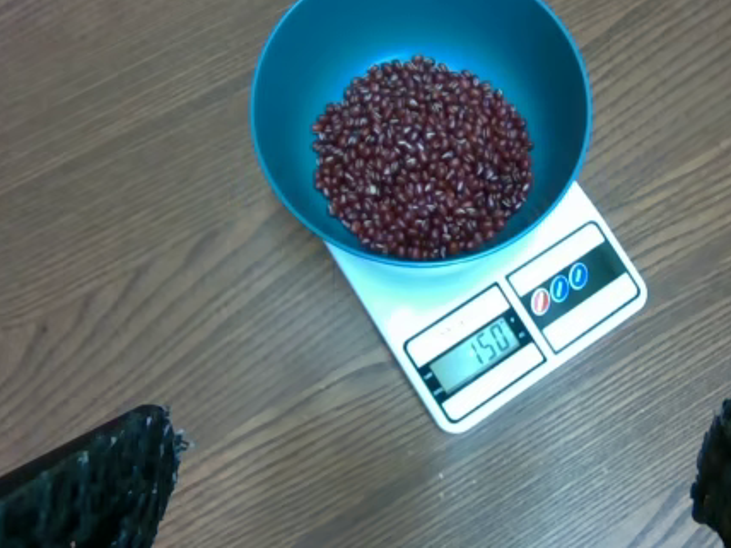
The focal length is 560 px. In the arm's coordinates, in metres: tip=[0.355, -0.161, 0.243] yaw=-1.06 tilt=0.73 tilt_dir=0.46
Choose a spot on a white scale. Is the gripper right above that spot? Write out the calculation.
White scale: pixel (485, 320)
Where the gripper would land: (426, 410)
Offset right in the image: about 0.035 m
Offset up in the image: about 0.052 m
Image right, in the arm's axes = (cos(yaw), sin(yaw)) = (cos(-1.06), sin(-1.06)) = (0.489, -0.872)
Image up, in the arm's axes = (-sin(yaw), cos(yaw)) = (0.872, 0.489)
Move = offset right * image right + offset up * image up = 0.035 * (0.489, -0.872) + 0.052 * (0.872, 0.489) = (0.062, -0.005) m
New position = tip + move = (0.355, -0.161) + (0.062, -0.005) = (0.417, -0.166) m
Distance to move = sqrt(0.062^2 + (-0.005)^2) = 0.062 m
Lined up (within 0.02 m)? 0.062 >= 0.02, so no
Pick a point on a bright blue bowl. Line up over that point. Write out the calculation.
Bright blue bowl: pixel (429, 4)
Where the gripper would land: (426, 410)
Offset right in the image: about -0.002 m
Offset up in the image: about 0.223 m
Image right, in the arm's axes = (cos(yaw), sin(yaw)) = (cos(-1.06), sin(-1.06)) = (0.489, -0.872)
Image up, in the arm's axes = (-sin(yaw), cos(yaw)) = (0.872, 0.489)
Move = offset right * image right + offset up * image up = -0.002 * (0.489, -0.872) + 0.223 * (0.872, 0.489) = (0.193, 0.111) m
New position = tip + move = (0.355, -0.161) + (0.193, 0.111) = (0.548, -0.050) m
Distance to move = sqrt(0.193^2 + 0.111^2) = 0.223 m
Lined up to begin with (within 0.02 m)? 0.223 >= 0.02, so no
